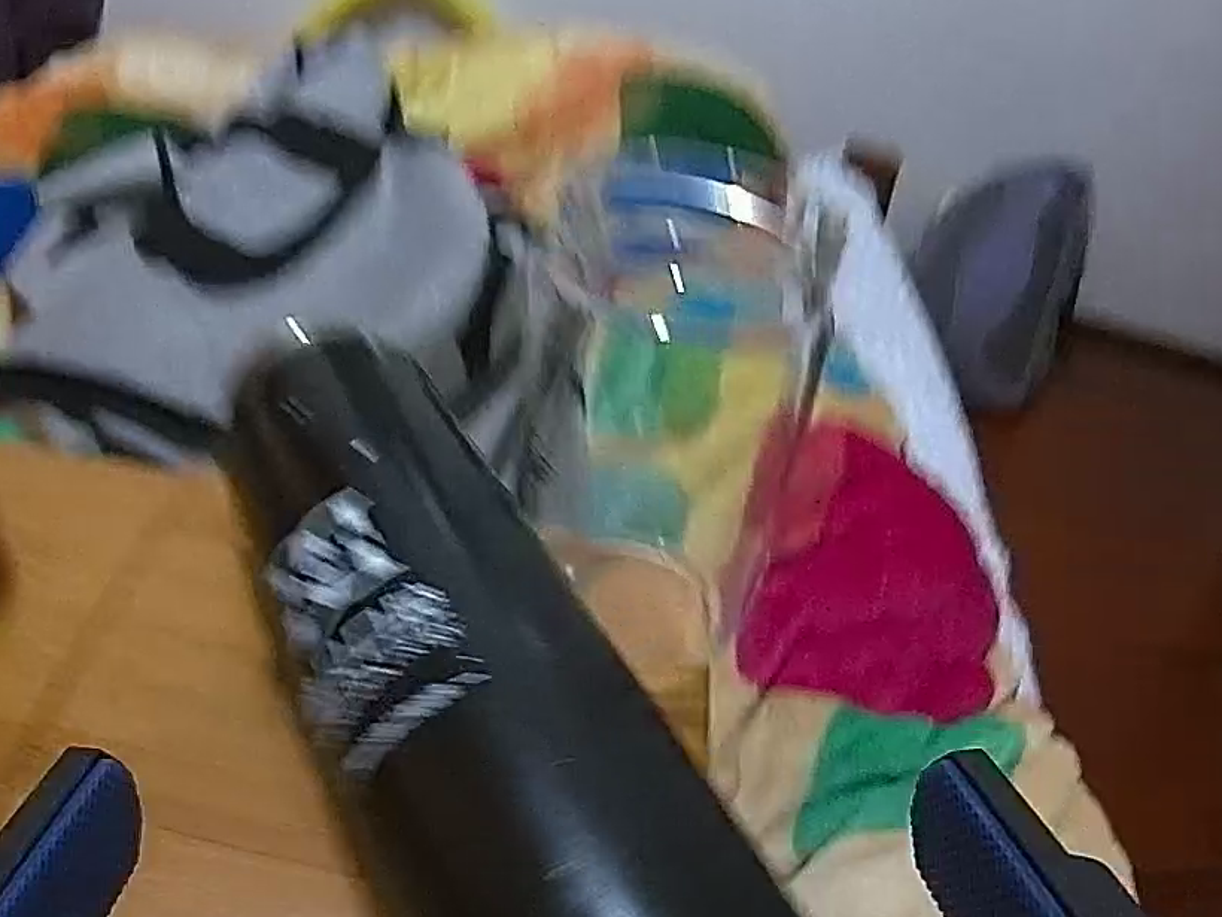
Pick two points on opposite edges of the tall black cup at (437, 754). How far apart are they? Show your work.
True size ~ 5.6 cm
Edge pixels: (344, 817), (608, 641)
Size in pixels = sqrt((608 - 344)**2 + (817 - 641)**2) = 317 px
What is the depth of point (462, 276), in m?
0.430
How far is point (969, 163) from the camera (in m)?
1.509
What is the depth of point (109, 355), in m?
0.381
